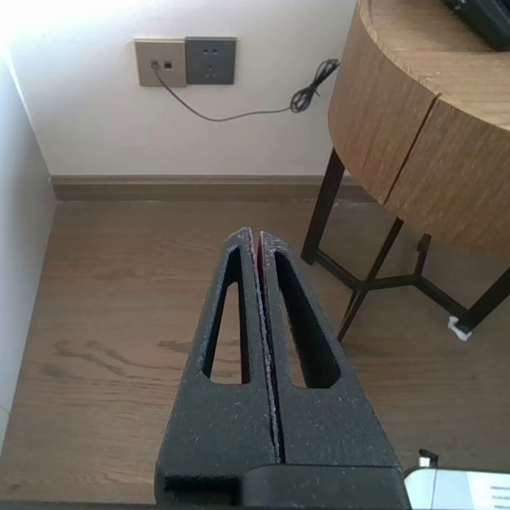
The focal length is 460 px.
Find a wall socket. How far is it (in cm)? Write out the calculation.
Pixel: (155, 50)
Endpoints: (137, 63), (185, 63)
Apparent size = 185 − 137 = 48 px
Real size ≈ 8.4 cm
Distance = focal length × real size / apparent size = 460 × 8.4 / 48 = 80.5 cm
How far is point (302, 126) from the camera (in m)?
0.952
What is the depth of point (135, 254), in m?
1.022
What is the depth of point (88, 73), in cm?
83.3
